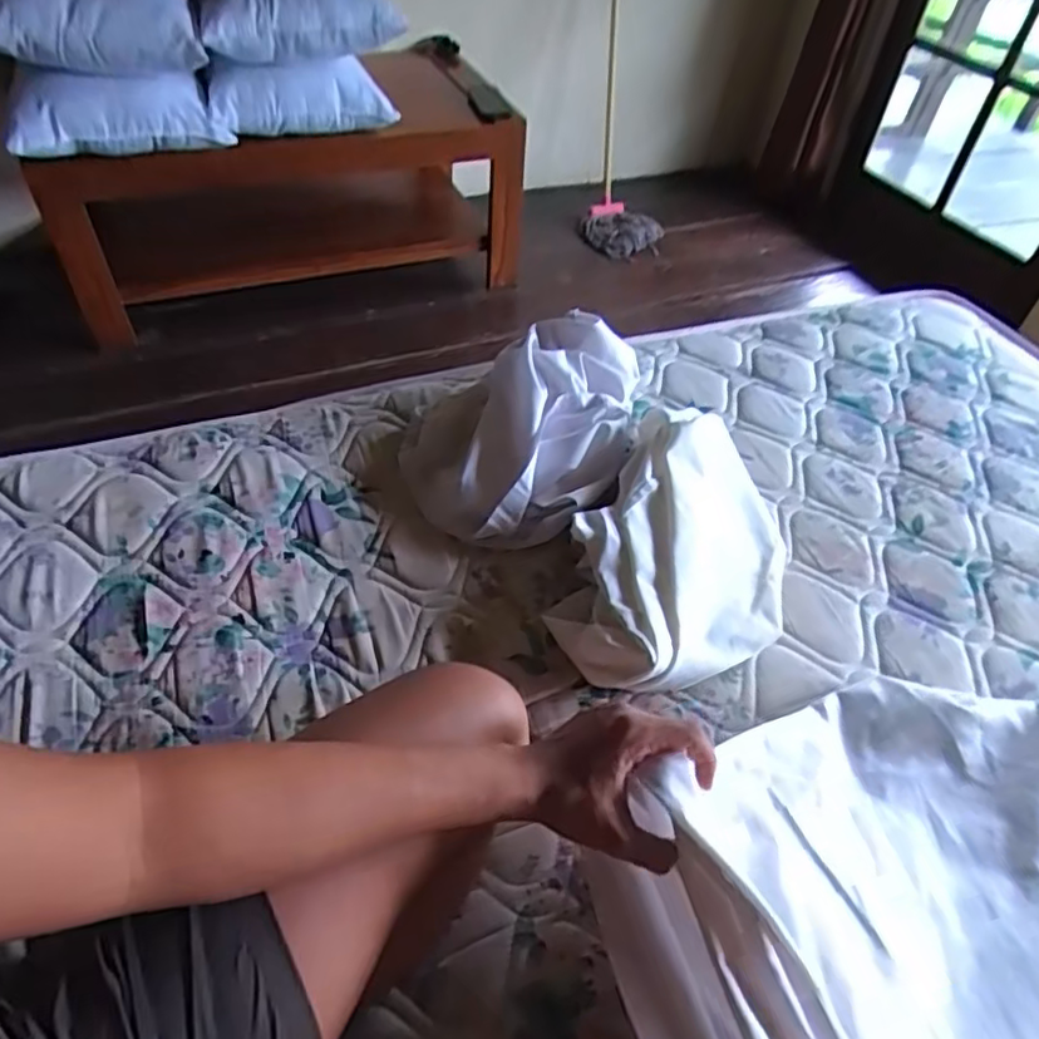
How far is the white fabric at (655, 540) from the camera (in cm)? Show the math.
Opposite edges: (663, 407), (663, 690)
Physical size ≈ 30.5 cm
Apparent size = 690 − 407 = 283 px
Focal length ≈ 740 px
Depth = focal length × physical size ÷ apparent size = 740 × 30.5 ÷ 283 = 79.8 cm
